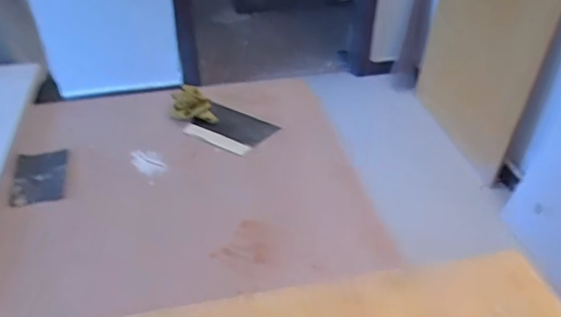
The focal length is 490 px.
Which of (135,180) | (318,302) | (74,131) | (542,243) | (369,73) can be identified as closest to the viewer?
(318,302)

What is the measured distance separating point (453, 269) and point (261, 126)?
0.39 m

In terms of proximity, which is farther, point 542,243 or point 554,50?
point 542,243

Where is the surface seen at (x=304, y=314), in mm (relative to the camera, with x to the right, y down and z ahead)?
(27, 174, 551)

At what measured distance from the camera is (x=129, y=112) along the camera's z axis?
2.803 feet

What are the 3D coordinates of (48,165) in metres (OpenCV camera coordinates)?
(-0.356, 0.010, 0.758)

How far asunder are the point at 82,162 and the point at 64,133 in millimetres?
91

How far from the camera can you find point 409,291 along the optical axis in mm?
579

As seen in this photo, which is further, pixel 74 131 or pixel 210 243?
pixel 74 131

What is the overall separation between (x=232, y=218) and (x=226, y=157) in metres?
0.14

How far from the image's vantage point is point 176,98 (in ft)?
2.82

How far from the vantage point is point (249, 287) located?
2.001 feet

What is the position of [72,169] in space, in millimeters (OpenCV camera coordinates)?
(-316, 17, 750)

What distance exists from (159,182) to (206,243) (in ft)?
0.48

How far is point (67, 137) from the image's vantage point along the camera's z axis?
0.82 metres

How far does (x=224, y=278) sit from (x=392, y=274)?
20.7 centimetres

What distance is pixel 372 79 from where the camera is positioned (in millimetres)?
2692

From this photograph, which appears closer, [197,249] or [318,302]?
[318,302]

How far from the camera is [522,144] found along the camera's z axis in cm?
183.6

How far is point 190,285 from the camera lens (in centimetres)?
60.6

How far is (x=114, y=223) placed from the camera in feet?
2.19

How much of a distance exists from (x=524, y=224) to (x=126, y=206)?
5.258ft

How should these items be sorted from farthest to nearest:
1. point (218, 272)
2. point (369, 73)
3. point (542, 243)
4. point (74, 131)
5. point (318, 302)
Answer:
point (369, 73), point (542, 243), point (74, 131), point (218, 272), point (318, 302)
